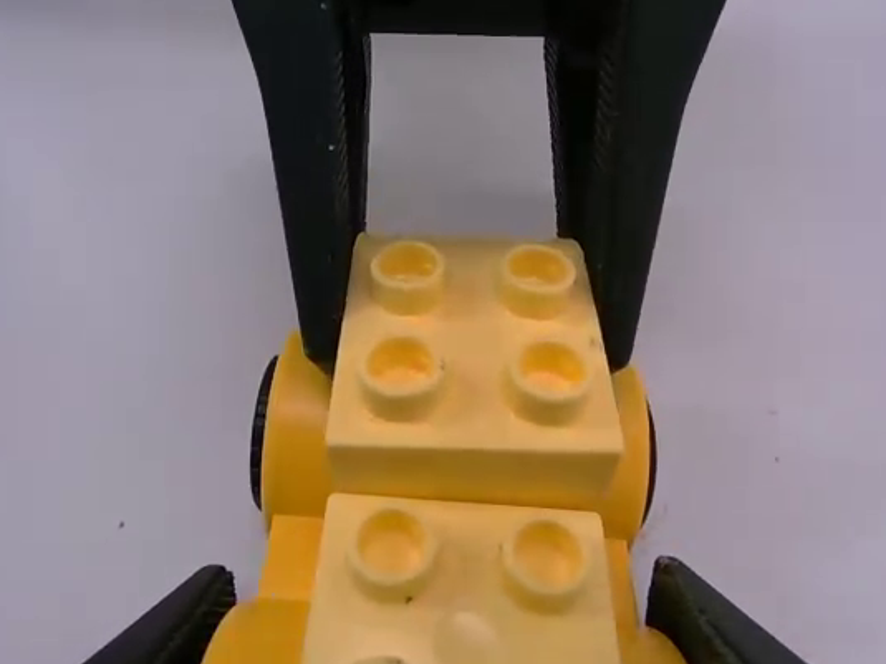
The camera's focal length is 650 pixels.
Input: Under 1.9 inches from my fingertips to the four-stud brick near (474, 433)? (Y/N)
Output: Y.
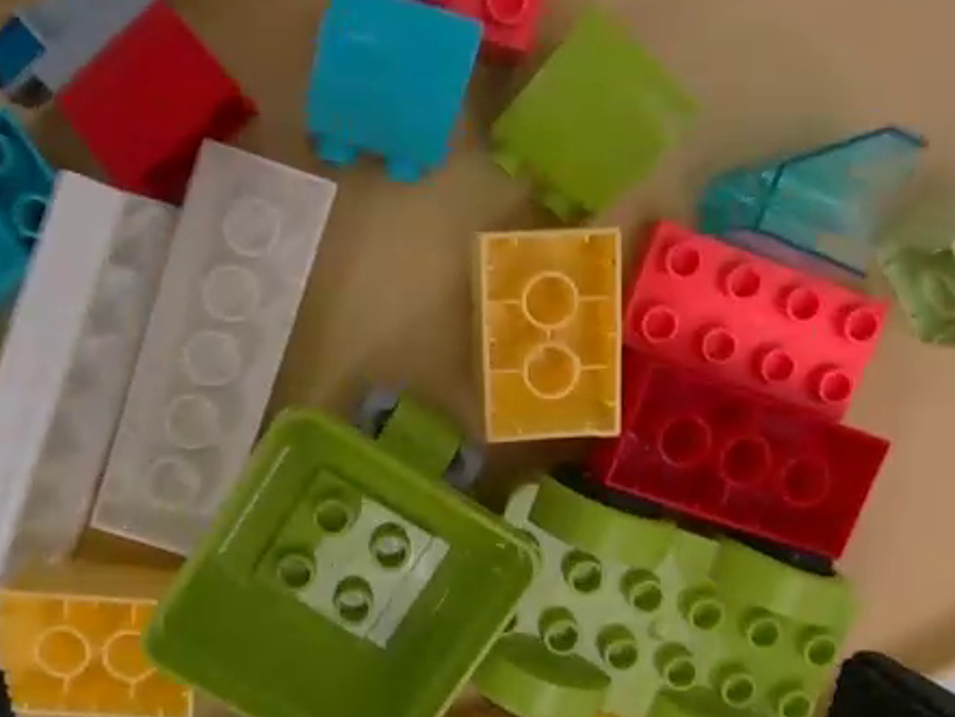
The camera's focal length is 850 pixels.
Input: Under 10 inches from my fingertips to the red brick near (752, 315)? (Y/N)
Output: Y.
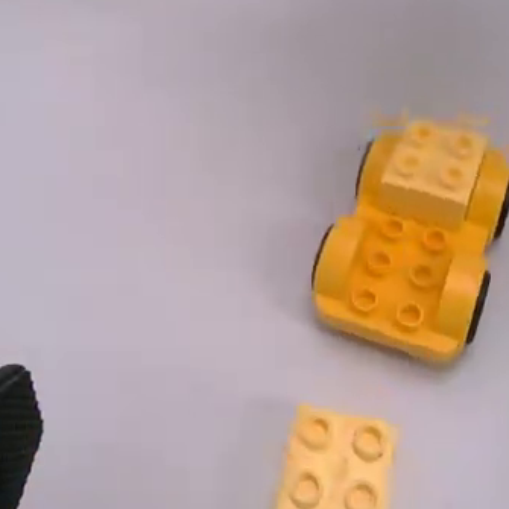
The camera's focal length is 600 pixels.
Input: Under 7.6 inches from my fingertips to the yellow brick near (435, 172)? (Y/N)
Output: Y.
